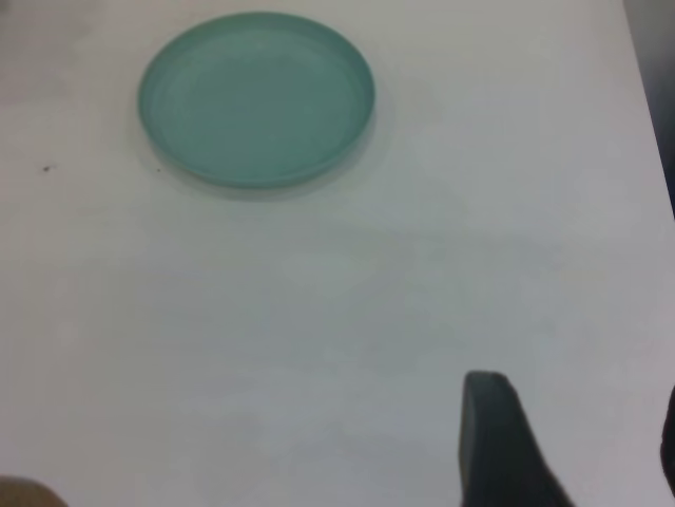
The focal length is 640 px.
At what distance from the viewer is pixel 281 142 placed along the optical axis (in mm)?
553

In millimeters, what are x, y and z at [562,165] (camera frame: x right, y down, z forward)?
(196, -79, 547)

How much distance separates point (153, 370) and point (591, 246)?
343 mm

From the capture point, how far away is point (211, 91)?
582mm

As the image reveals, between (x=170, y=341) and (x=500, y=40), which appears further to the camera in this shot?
(x=500, y=40)

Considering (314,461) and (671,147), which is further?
(671,147)

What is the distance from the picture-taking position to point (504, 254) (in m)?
0.501

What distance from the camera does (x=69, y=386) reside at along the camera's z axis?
441mm

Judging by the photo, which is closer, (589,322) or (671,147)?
(589,322)

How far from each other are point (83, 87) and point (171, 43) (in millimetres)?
88

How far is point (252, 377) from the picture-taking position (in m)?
0.446

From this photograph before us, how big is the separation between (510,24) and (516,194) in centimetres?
21.1

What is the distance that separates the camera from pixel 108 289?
1.572 feet

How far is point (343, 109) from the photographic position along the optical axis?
574 mm

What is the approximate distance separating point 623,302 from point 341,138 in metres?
0.260

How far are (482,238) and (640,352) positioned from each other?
0.454ft

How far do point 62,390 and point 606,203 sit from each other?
0.437 meters

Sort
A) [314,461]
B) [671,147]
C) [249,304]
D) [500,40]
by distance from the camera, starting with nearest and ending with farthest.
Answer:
1. [314,461]
2. [249,304]
3. [500,40]
4. [671,147]

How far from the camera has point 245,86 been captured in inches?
23.12

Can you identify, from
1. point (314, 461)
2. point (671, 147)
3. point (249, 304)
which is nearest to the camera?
point (314, 461)

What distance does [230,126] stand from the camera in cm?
56.2

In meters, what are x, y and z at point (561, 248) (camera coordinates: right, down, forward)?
(0.179, -0.008, 0.504)

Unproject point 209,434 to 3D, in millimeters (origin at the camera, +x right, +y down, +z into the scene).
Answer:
(-81, 116, 425)
